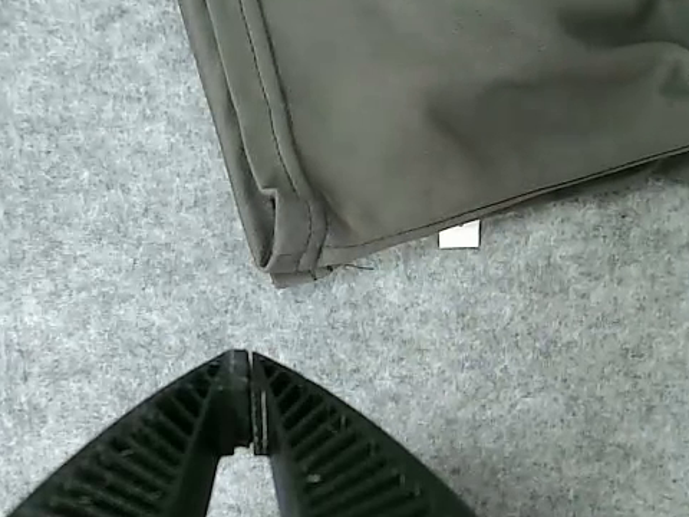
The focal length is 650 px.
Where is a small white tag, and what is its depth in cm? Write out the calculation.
Position in the image: (458, 237)
Opposite edges: (439, 234), (480, 234)
Size in pixels = 480 - 439 = 41 px
Actual size ≈ 1.4 cm
Distance = focal length × actual size / size in pixels = 650 × 1.4 / 41 = 22.2 cm
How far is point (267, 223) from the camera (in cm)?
22.2
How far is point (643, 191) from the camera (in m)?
0.221
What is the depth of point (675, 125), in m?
0.216
